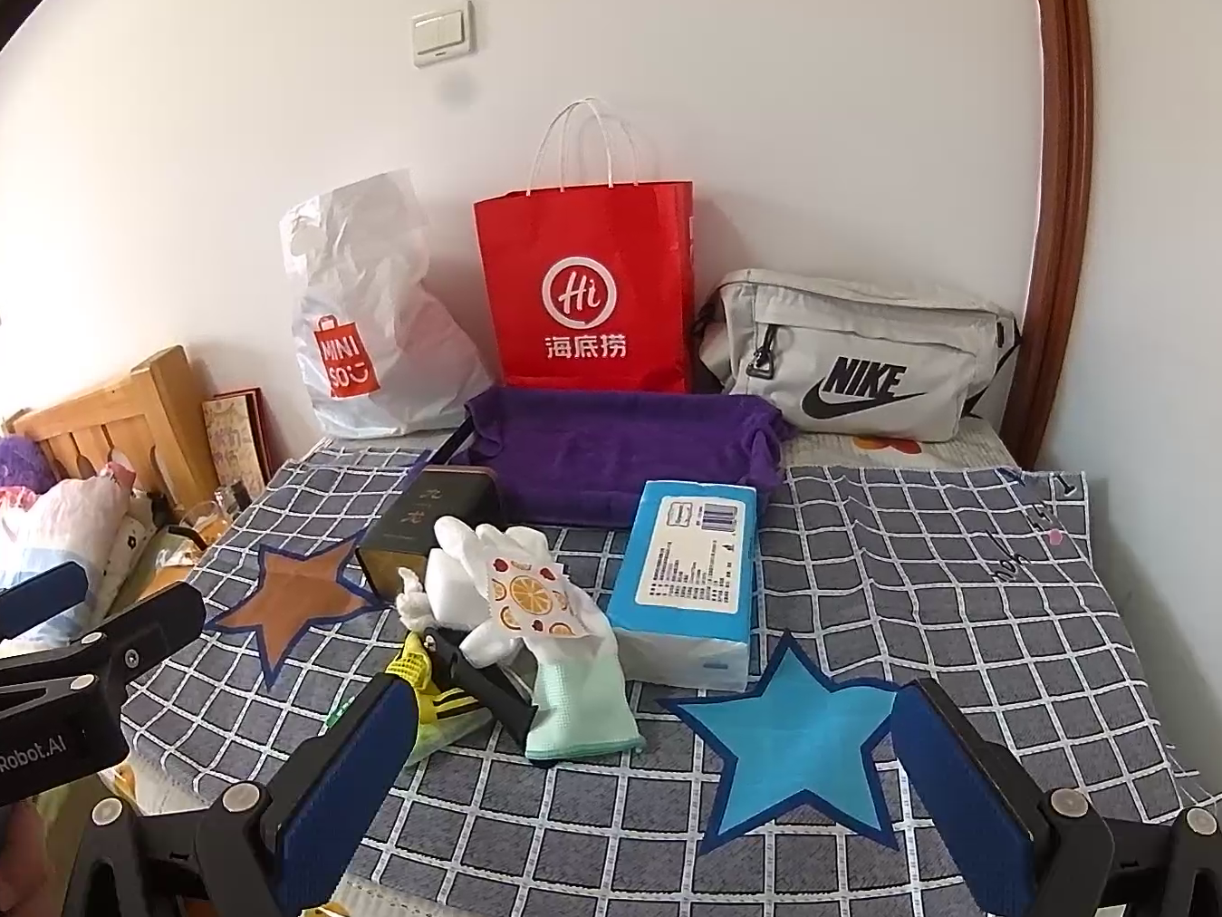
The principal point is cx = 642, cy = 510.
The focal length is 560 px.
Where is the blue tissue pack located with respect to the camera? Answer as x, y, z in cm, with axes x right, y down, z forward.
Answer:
[1.6, 5.4, 34.1]
